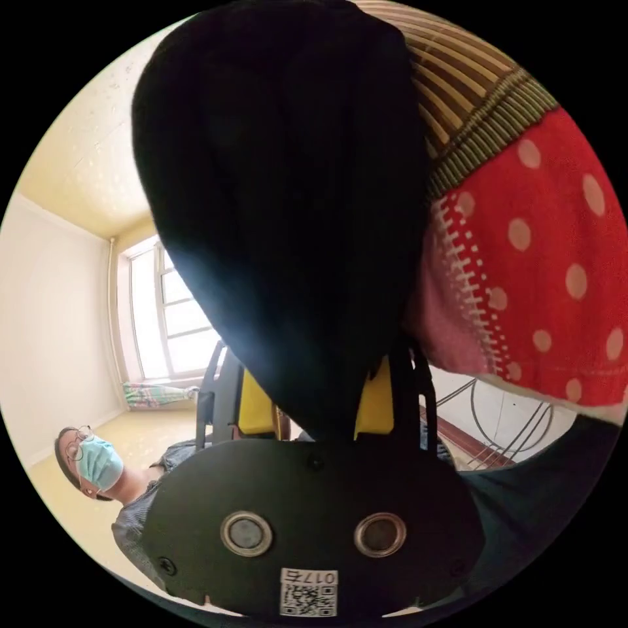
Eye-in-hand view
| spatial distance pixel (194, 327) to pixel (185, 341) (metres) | 0.28 |
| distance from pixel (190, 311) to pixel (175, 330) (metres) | 0.41 |
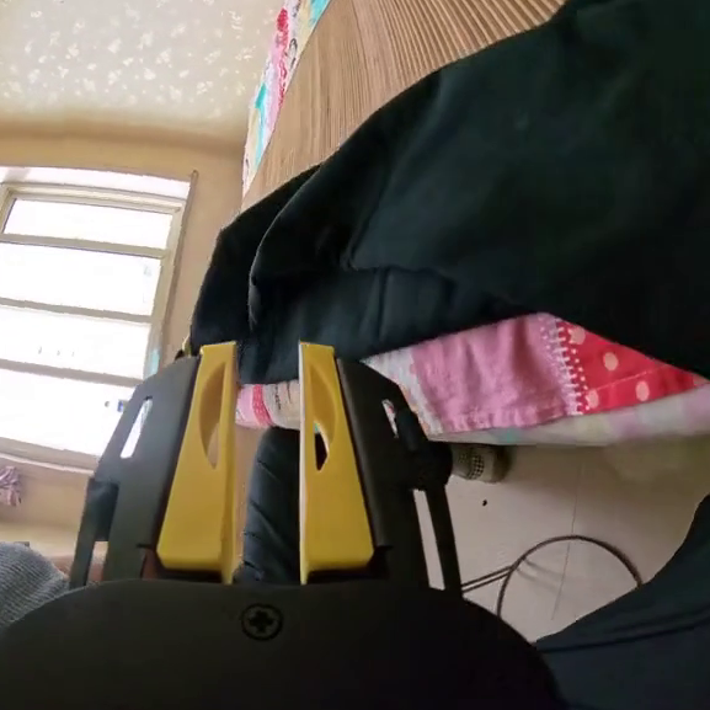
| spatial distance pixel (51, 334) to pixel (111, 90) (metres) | 1.87 |
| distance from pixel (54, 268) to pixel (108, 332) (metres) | 0.74 |
